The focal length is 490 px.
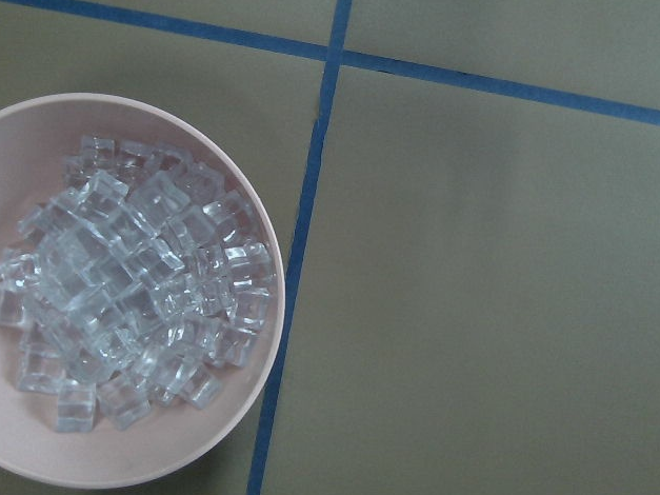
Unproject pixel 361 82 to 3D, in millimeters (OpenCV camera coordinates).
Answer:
(22, -113, 334)

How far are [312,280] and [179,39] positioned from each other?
0.618ft

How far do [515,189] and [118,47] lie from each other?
0.951 feet

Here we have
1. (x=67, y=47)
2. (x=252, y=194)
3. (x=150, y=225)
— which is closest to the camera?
(x=252, y=194)

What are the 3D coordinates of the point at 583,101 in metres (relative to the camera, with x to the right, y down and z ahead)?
(0.175, -0.101, 0.336)

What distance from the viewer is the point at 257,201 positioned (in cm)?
24.7

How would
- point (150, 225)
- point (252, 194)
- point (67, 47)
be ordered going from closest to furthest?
1. point (252, 194)
2. point (150, 225)
3. point (67, 47)

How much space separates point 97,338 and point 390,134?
0.748 feet

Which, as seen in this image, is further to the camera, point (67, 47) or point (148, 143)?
point (67, 47)

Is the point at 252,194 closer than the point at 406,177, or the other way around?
the point at 252,194

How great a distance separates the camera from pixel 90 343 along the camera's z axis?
0.947 feet

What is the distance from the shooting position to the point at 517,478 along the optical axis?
0.35 m

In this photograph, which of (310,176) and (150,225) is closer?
(150,225)

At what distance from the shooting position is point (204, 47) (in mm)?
332

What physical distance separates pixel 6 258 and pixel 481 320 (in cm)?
31.1

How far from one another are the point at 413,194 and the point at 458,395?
0.15m

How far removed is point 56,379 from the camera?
0.960ft

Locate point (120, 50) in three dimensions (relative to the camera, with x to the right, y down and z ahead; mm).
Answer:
(-143, -135, 332)

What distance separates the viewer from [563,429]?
1.141 ft

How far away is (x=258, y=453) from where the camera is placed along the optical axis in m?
0.35

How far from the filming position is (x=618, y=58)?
0.34 metres

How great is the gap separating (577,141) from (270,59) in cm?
22.0

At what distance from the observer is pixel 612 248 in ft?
1.12
